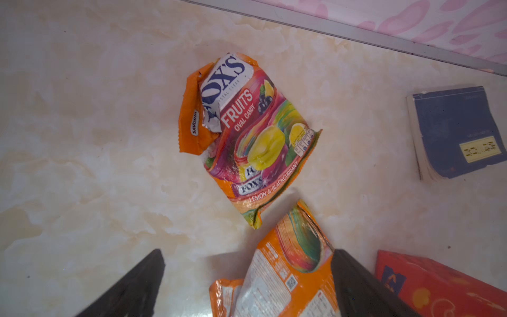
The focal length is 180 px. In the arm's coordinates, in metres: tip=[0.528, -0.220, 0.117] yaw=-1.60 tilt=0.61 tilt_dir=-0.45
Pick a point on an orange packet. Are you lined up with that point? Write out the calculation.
Orange packet: at (285, 271)
Spot straight below the gripper: (219, 216)
Offset right in the picture ≈ 0.066 m
Offset up in the picture ≈ -0.052 m
Picture right, in the arm's axes = (cos(yaw), sin(yaw)) = (cos(-1.60), sin(-1.60)) = (-0.029, -1.000)
Picture up, in the arm's axes = (-sin(yaw), cos(yaw)) = (1.000, -0.029)
Move = offset right * picture right + offset up * picture up = 0.066 * (-0.029, -1.000) + (-0.052) * (1.000, -0.029) = (-0.054, -0.064) m
Target = tip + move = (0.528, -0.220) + (-0.054, -0.064) = (0.474, -0.284) m
Length of the move = sqrt((-0.054)^2 + (-0.064)^2) = 0.084 m
Lined up (within 0.02 m)? 0.084 >= 0.02, so no
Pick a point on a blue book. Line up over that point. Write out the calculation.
Blue book: at (455, 134)
Spot straight below the gripper: (219, 216)
Offset right in the picture ≈ 0.380 m
Offset up in the picture ≈ 0.102 m
Picture right, in the arm's axes = (cos(yaw), sin(yaw)) = (cos(-1.60), sin(-1.60)) = (-0.029, -1.000)
Picture up, in the arm's axes = (-sin(yaw), cos(yaw)) = (1.000, -0.029)
Move = offset right * picture right + offset up * picture up = 0.380 * (-0.029, -1.000) + 0.102 * (1.000, -0.029) = (0.091, -0.383) m
Target = tip + move = (0.528, -0.220) + (0.091, -0.383) = (0.619, -0.603) m
Length of the move = sqrt(0.091^2 + (-0.383)^2) = 0.394 m
Lined up to begin with (within 0.02 m)? 0.394 >= 0.02, so no
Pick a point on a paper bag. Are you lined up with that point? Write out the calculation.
Paper bag: at (439, 288)
Spot straight below the gripper: (219, 216)
Offset right in the picture ≈ 0.227 m
Offset up in the picture ≈ -0.072 m
Picture right, in the arm's axes = (cos(yaw), sin(yaw)) = (cos(-1.60), sin(-1.60)) = (-0.029, -1.000)
Picture up, in the arm's axes = (-sin(yaw), cos(yaw)) = (1.000, -0.029)
Move = offset right * picture right + offset up * picture up = 0.227 * (-0.029, -1.000) + (-0.072) * (1.000, -0.029) = (-0.079, -0.225) m
Target = tip + move = (0.528, -0.220) + (-0.079, -0.225) = (0.449, -0.445) m
Length of the move = sqrt((-0.079)^2 + (-0.225)^2) = 0.238 m
Lined up (within 0.02 m)? 0.238 >= 0.02, so no
